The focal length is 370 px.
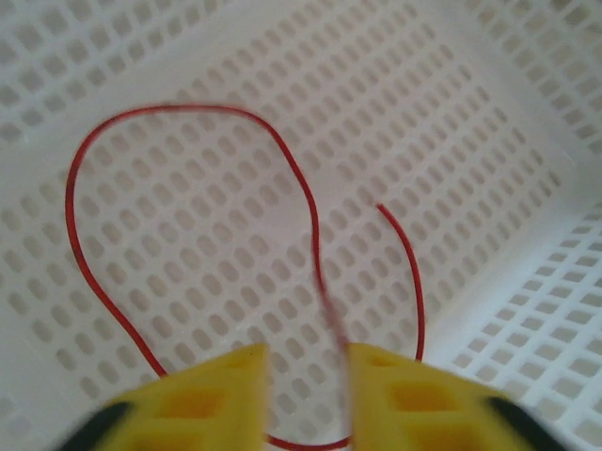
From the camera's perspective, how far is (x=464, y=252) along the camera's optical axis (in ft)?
0.628

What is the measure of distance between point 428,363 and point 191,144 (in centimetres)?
15.4

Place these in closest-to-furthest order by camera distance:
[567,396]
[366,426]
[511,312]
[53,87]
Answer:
[366,426], [567,396], [53,87], [511,312]

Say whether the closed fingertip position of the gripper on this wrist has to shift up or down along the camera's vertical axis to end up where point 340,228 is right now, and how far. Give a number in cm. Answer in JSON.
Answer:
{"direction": "up", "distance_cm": 3.3}

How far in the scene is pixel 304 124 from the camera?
18.7 centimetres

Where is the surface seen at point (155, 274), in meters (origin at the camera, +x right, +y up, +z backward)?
(-0.065, -0.022, -0.166)

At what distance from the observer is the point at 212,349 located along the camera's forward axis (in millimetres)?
165

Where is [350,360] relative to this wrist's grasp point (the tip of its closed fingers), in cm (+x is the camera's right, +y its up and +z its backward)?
(0.9, 0.5, 1.1)

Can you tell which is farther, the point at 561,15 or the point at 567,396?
the point at 561,15

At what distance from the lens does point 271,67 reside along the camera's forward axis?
18.8 centimetres

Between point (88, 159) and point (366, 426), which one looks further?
point (88, 159)

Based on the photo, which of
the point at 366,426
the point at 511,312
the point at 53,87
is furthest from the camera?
the point at 511,312

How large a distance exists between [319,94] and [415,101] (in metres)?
0.053

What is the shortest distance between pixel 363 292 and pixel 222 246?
71mm

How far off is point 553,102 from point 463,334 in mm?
135

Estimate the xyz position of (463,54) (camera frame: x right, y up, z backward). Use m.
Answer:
(0.092, 0.097, -0.208)

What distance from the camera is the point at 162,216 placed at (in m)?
0.169

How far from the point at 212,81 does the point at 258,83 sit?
0.023m

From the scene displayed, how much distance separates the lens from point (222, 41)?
0.601 ft

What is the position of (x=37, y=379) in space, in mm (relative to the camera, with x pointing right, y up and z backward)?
(-109, -64, -152)

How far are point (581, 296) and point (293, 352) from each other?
128mm

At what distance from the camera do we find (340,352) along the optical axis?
0.173 metres

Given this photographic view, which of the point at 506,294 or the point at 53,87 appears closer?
the point at 53,87

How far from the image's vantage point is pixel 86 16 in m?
0.141

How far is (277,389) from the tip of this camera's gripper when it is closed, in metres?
0.084

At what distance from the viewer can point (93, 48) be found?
0.498 ft

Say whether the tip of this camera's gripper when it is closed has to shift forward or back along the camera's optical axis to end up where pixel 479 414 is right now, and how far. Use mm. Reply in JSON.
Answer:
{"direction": "back", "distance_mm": 34}
